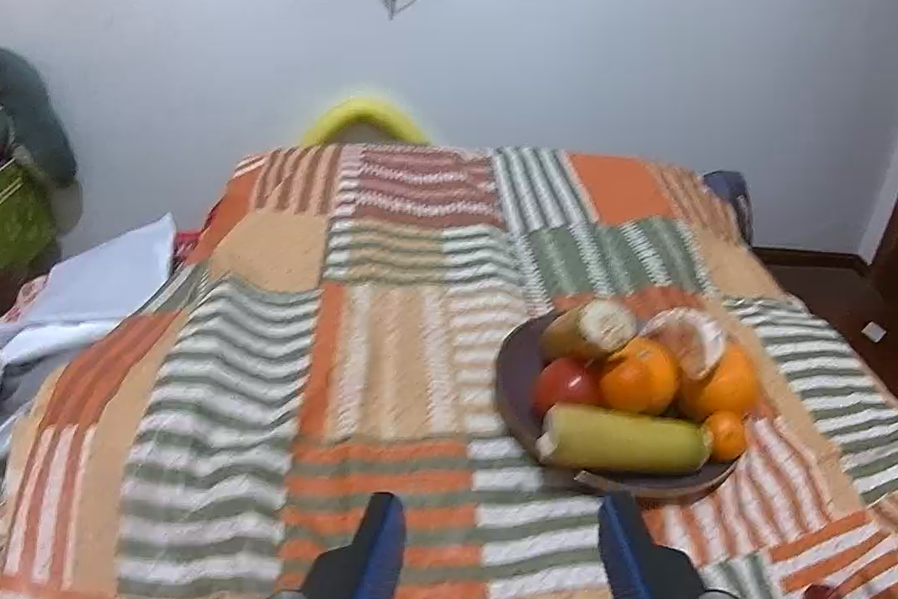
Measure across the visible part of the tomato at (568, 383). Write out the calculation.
Actual size ≈ 3.9 cm
Opposite edges: (535, 390), (595, 378)
Apparent size = √((595 − 535)² + (390 − 378)²) = 61 px
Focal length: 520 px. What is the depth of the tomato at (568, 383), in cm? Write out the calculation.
Distance from the camera = focal length × actual size ÷ apparent size = 520 × 3.9 ÷ 61 = 33.2 cm
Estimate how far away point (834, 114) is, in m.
1.451
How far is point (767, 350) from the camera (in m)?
0.451
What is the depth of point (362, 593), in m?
0.081
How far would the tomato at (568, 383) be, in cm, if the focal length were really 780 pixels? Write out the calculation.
Distance from the camera = focal length × actual size ÷ apparent size = 780 × 3.9 ÷ 61 = 49.9 cm
